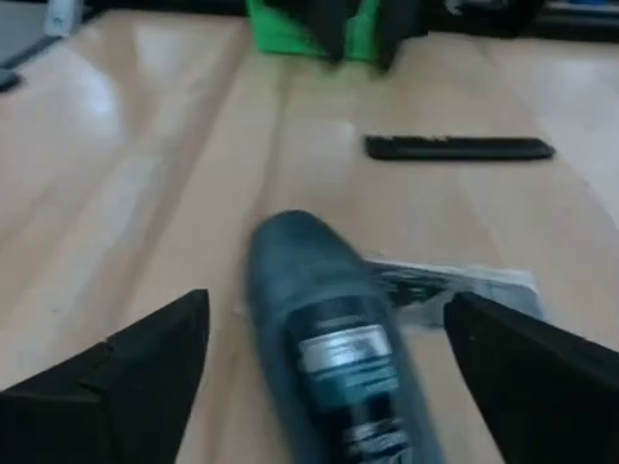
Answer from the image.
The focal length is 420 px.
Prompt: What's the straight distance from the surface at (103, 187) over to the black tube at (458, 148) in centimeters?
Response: 21.7

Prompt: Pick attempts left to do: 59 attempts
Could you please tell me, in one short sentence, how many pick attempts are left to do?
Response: There are 59 pick attempts left to do.

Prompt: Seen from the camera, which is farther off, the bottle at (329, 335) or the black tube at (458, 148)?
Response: black tube

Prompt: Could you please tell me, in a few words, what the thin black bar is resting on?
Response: On the pale wooden surface

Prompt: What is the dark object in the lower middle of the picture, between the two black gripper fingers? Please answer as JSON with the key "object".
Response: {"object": "dark bottle"}

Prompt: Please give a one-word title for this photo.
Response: Workbench

